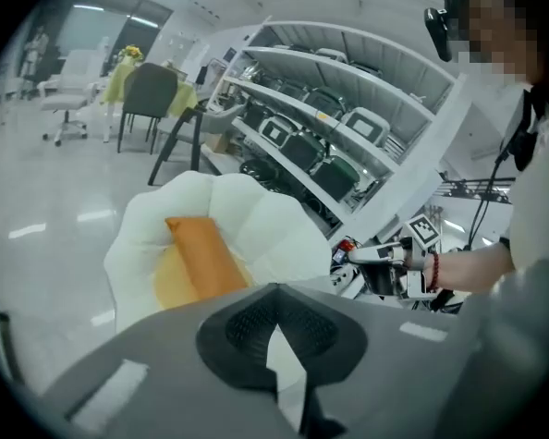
Query: How far from the camera would you say pixel (238, 249) is? (in cm) Round it.
Result: roughly 63 centimetres
Query: Estimate the camera's range to the pillow at (204, 256). (in cm) Round it.
Result: roughly 40 centimetres
Query: I need to know: is pixel (171, 201) over 24 centimetres from the camera? (yes/no)
Result: yes
Query: Along the viewing direction, how far away is pixel (287, 212)? (in cm) Round it.
Result: roughly 64 centimetres
Query: Tell me the distance from the camera to pixel (361, 207). (in cm) Round it.
Result: roughly 114 centimetres
Query: Depth ordering question: pixel (277, 101) in front of pixel (220, 115) relative to the camera? (yes/no)
Result: no
Query: I need the actual distance from the pillow at (204, 256) to pixel (361, 207), not the on-screen one. (in cm) Round it.
Result: roughly 127 centimetres
Query: Give me the range from the camera to pixel (179, 183). (in cm) Round it.
Result: roughly 50 centimetres
